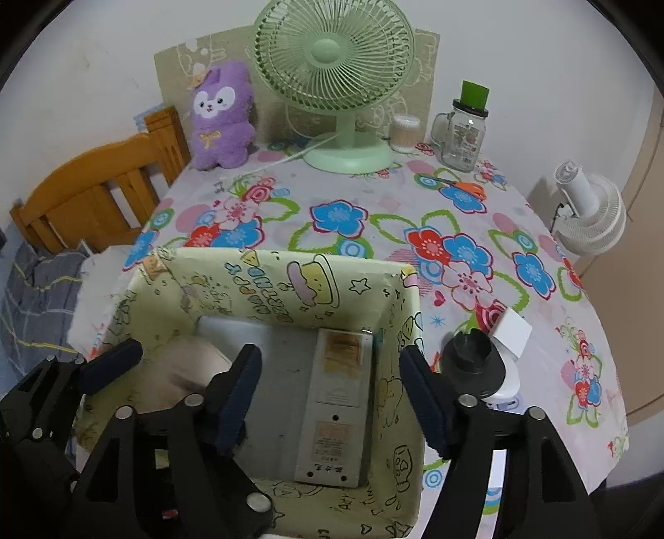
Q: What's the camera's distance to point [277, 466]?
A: about 15.4 cm
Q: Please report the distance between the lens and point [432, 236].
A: about 31.0 cm
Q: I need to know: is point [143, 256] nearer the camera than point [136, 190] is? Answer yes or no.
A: yes
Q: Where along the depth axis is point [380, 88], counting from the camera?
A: about 26.5 cm
